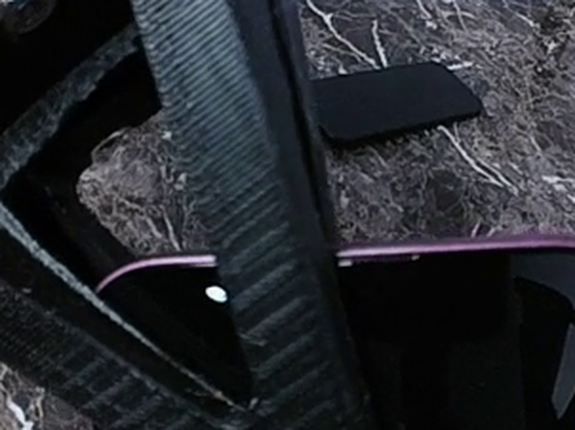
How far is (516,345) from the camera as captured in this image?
0.067 meters

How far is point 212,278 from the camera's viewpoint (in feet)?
0.237

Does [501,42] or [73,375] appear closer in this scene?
[73,375]

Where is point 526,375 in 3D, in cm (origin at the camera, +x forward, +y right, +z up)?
(6.7, 2.6, -1.8)

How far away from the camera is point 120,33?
2.72 inches

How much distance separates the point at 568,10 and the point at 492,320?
71.9 centimetres

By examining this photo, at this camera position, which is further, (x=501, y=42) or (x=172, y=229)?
(x=501, y=42)

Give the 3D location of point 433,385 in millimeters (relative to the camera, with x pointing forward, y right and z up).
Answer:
(69, 16, -19)

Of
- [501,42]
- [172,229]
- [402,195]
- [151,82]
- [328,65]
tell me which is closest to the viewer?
[151,82]

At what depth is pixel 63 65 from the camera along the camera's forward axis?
0.225 feet

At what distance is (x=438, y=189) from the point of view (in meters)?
0.443

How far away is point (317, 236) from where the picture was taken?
0.064m

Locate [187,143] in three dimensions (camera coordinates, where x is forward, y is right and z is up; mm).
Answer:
(60, -9, 7)

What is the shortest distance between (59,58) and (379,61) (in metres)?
0.502

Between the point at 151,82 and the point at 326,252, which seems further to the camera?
the point at 151,82

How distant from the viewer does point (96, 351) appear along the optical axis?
6.6 centimetres

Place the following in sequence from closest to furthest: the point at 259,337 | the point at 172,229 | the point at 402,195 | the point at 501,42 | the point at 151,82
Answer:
the point at 259,337 < the point at 151,82 < the point at 172,229 < the point at 402,195 < the point at 501,42

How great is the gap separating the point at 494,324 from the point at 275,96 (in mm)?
34

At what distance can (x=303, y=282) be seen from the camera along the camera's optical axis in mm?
63

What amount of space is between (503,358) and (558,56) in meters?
0.611

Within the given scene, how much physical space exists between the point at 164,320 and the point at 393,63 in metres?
0.503

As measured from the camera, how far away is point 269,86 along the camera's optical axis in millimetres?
61

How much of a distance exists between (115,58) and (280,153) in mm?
25
